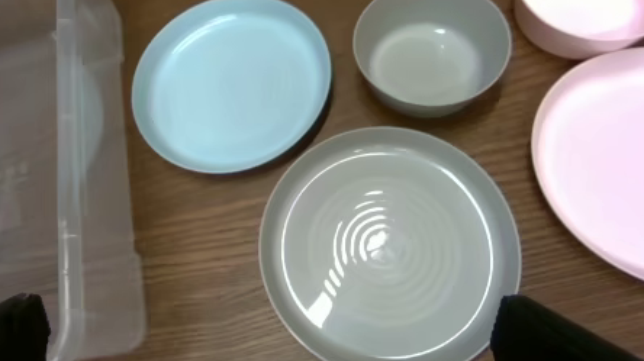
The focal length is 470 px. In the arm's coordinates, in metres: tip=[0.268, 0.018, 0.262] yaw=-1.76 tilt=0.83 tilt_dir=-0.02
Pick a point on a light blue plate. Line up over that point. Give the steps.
Light blue plate: at (231, 80)
Going straight down, the gripper lands at: (332, 337)
Gap right in the picture ≈ -0.085 m
Gap up in the picture ≈ 0.228 m
Picture right, in the arm's axes = (cos(yaw), sin(yaw)) = (cos(-1.76), sin(-1.76)) = (-0.188, -0.982)
Picture up, in the arm's axes = (-sin(yaw), cos(yaw)) = (0.982, -0.188)
Move = gap right × picture right + gap up × picture up = -0.085 × (-0.188, -0.982) + 0.228 × (0.982, -0.188) = (0.240, 0.041) m
Target = tip + move = (0.268, 0.018) + (0.240, 0.041) = (0.508, 0.059) m
Length of the move = √(0.240² + 0.041²) = 0.243 m
Lined up before moving (within 0.02 m)? 0.243 ≥ 0.02, so no
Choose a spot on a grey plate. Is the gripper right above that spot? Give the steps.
Grey plate: at (389, 254)
Going straight down, the gripper lands at: (332, 337)
Gap right in the picture ≈ 0.046 m
Gap up in the picture ≈ 0.059 m
Picture right, in the arm's axes = (cos(yaw), sin(yaw)) = (cos(-1.76), sin(-1.76)) = (-0.188, -0.982)
Picture up, in the arm's axes = (-sin(yaw), cos(yaw)) = (0.982, -0.188)
Move = gap right × picture right + gap up × picture up = 0.046 × (-0.188, -0.982) + 0.059 × (0.982, -0.188) = (0.049, -0.056) m
Target = tip + move = (0.268, 0.018) + (0.049, -0.056) = (0.317, -0.038) m
Length of the move = √(0.049² + (-0.056)²) = 0.074 m
Lined up (within 0.02 m)? 0.074 ≥ 0.02, so no
